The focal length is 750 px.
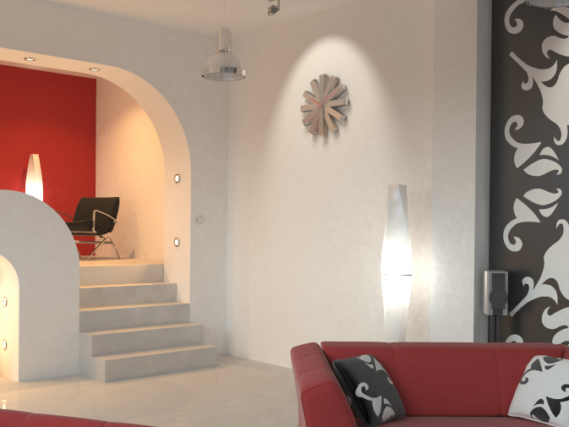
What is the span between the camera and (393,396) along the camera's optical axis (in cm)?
409

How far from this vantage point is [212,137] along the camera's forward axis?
8.23 m

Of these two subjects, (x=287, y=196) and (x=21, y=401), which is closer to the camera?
(x=21, y=401)

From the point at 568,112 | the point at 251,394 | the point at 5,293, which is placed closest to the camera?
the point at 568,112

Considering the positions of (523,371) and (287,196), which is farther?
(287,196)

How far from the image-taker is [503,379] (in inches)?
170

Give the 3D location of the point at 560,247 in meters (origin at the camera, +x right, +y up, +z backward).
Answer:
(2.00, -0.25, -5.50)

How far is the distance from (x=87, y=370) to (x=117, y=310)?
0.69 m

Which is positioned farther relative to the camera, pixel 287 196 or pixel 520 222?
pixel 287 196

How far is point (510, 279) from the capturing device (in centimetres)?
579

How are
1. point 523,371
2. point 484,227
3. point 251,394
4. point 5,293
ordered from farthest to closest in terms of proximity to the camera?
point 5,293 → point 251,394 → point 484,227 → point 523,371

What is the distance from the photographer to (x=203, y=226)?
26.7 ft

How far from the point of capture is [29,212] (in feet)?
22.2

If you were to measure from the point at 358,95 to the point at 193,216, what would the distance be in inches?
89.6

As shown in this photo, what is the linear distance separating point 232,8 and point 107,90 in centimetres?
373

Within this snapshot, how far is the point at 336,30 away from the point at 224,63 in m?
1.43

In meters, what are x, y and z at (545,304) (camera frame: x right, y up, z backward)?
(1.92, -0.67, -5.57)

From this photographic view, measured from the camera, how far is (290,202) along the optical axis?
7601 millimetres

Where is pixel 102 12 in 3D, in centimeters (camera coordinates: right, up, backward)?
(-177, 196, -729)

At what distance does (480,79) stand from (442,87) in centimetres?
31

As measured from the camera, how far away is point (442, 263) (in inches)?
236

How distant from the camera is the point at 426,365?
4.34m

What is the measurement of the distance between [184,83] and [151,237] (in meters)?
2.34
